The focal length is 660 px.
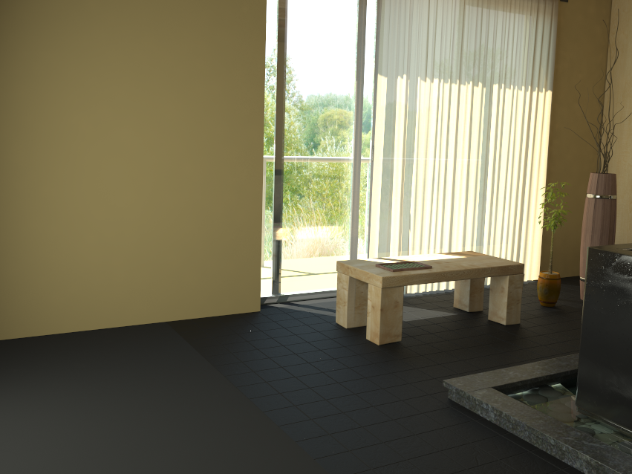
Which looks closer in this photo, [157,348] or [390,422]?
[390,422]

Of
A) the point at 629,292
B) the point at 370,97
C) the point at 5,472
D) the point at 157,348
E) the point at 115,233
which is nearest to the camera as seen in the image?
the point at 5,472

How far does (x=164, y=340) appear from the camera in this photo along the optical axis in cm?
379

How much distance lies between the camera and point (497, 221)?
17.4 ft

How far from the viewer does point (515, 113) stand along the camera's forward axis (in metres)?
5.24

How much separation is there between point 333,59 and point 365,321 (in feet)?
6.08

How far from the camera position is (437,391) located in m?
3.11

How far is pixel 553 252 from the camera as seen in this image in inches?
225

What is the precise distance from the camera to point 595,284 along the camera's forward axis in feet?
8.97

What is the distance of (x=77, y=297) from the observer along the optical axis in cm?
388

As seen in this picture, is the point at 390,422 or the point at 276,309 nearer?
the point at 390,422

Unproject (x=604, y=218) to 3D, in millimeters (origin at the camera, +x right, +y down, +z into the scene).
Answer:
(2141, -134, 4809)

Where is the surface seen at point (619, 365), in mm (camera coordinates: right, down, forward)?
(1232, 521, 2657)

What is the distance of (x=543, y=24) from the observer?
17.2ft

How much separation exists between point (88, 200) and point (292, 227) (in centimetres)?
143

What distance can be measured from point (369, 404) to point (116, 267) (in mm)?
1830

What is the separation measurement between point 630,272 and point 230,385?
183 centimetres

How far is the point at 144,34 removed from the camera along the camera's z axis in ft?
12.6

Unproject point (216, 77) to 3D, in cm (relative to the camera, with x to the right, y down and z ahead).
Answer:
(-62, -99, 407)

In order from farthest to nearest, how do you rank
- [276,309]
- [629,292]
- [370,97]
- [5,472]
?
1. [370,97]
2. [276,309]
3. [629,292]
4. [5,472]

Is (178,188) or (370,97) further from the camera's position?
(370,97)

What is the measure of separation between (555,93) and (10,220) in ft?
14.0

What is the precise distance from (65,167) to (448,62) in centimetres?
278
